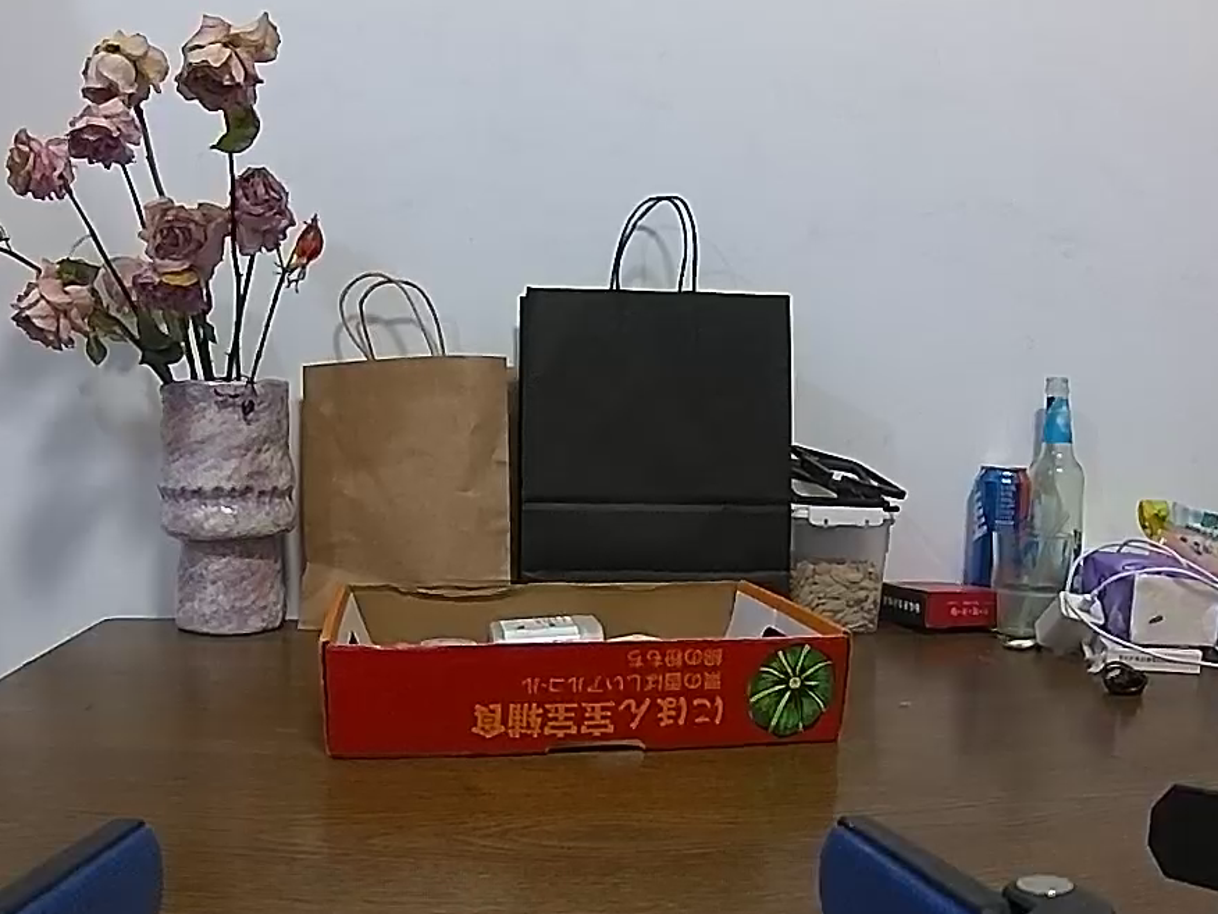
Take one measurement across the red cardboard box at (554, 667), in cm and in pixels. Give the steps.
Real size ≈ 32.5 cm
Edges: (322, 673), (847, 661)
Size in the image = √((847 − 322)² + (673 − 661)²) = 525 px
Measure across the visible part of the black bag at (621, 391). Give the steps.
Real size ≈ 25.3 cm
Edges: (521, 390), (790, 394)
Size in the image = √((790 − 521)² + (394 − 390)²) = 269 px
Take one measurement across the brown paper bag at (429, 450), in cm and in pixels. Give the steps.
Real size ≈ 20.8 cm
Edges: (301, 450), (508, 450)
Size in the image = 508 − 301 = 207 px
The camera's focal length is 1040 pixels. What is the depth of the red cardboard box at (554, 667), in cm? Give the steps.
Depth = focal length × real size ÷ size in the image = 1040 × 32.5 ÷ 525 = 64.4 cm
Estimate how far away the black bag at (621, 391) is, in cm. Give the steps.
Depth = focal length × real size ÷ size in the image = 1040 × 25.3 ÷ 269 = 97.8 cm
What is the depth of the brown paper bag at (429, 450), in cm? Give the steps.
Depth = focal length × real size ÷ size in the image = 1040 × 20.8 ÷ 207 = 104.5 cm
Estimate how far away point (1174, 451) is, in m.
1.055
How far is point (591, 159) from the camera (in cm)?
101.1
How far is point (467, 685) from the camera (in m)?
0.610
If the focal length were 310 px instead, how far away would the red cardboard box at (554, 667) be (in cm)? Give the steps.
Depth = focal length × real size ÷ size in the image = 310 × 32.5 ÷ 525 = 19.2 cm
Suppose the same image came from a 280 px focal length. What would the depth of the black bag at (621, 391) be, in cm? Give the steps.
Depth = focal length × real size ÷ size in the image = 280 × 25.3 ÷ 269 = 26.3 cm
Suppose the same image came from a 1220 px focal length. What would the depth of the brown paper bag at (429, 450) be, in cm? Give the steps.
Depth = focal length × real size ÷ size in the image = 1220 × 20.8 ÷ 207 = 122.6 cm
